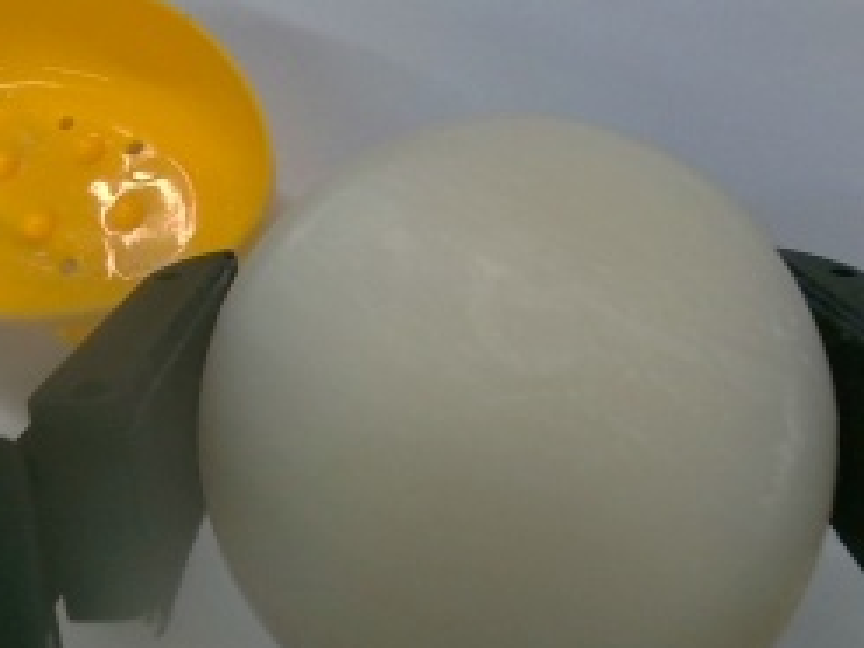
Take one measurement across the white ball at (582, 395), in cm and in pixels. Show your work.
Physical size ≈ 6.4 cm
Edges: (204, 395), (830, 395)
Size in pixels = 830 - 204 = 626 px
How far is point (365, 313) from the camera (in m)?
0.073
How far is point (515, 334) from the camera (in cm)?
7.0
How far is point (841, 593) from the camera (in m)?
0.151
